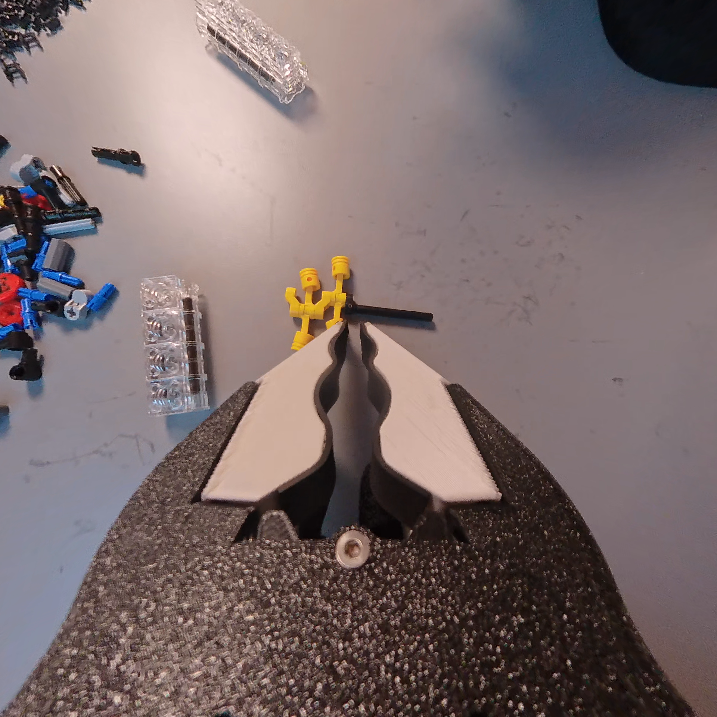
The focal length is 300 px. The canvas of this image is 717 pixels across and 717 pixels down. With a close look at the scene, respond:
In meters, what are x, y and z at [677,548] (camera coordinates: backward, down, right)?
(-0.158, 0.100, 0.168)

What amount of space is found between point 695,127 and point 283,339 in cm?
30.0

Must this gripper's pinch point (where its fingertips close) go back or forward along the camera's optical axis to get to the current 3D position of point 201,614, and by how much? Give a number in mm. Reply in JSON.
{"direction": "back", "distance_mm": 108}

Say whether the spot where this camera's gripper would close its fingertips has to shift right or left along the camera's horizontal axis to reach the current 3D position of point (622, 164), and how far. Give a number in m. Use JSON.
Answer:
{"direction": "right", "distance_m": 0.167}

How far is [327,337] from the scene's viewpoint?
12.3cm

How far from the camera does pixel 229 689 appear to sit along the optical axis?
0.038 m

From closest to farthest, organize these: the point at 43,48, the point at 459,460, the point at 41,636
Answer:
the point at 459,460 < the point at 41,636 < the point at 43,48

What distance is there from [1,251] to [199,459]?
18.2cm

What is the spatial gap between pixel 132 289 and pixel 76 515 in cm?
11.2

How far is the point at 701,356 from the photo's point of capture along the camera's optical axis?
175mm

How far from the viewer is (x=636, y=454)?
0.164m

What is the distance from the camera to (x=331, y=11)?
7.54 inches

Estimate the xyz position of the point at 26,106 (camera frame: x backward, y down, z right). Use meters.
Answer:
(-0.168, -0.141, -0.186)

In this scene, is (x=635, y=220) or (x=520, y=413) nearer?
(x=520, y=413)

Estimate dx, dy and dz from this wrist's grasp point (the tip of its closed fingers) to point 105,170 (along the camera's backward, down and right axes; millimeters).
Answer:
(-14, -90, -140)

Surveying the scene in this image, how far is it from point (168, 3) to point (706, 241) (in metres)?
0.362

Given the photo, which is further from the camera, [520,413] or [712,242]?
[712,242]

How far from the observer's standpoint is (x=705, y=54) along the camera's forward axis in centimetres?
18.8

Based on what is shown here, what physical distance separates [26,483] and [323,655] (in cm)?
18.4

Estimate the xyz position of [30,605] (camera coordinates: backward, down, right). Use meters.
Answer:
(-0.135, 0.111, -0.148)

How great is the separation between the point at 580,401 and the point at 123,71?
323 mm

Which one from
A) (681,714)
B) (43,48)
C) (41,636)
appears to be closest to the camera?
(681,714)

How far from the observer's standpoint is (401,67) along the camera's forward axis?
0.190 meters

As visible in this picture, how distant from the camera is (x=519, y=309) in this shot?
6.79 inches

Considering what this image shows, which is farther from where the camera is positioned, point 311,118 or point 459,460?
point 311,118

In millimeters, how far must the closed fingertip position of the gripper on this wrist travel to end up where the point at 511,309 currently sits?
91

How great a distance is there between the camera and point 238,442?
7.6 centimetres
